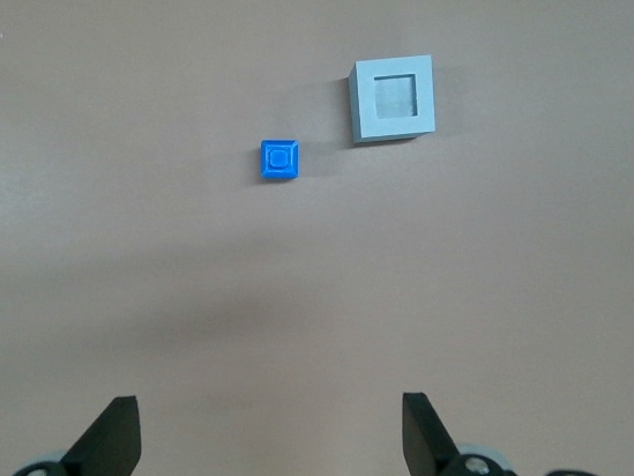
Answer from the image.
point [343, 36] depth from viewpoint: 60 centimeters
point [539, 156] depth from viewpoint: 63 centimeters
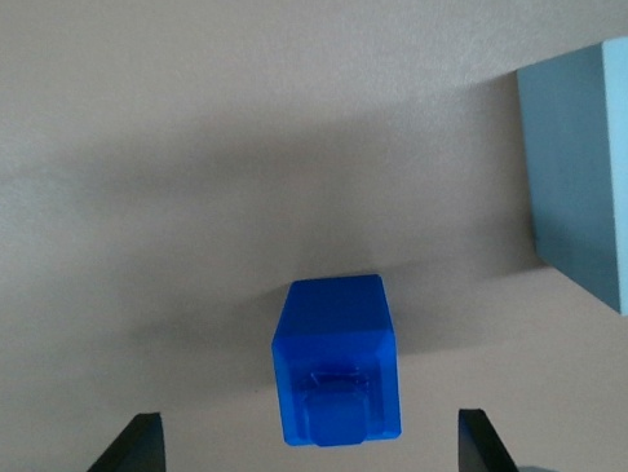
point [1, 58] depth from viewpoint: 24 centimeters
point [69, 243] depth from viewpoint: 25 centimeters
